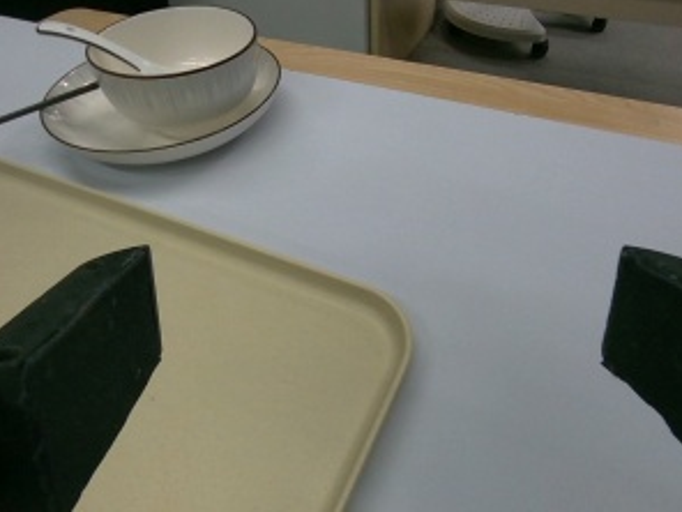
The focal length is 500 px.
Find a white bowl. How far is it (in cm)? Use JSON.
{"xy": [194, 40], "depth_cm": 38.4}
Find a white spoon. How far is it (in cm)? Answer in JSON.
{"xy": [54, 28], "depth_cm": 32.7}
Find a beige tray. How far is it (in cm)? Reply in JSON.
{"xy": [245, 437], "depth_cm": 21.1}
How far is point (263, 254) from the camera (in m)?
0.272
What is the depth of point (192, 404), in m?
0.222
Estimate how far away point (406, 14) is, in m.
1.651
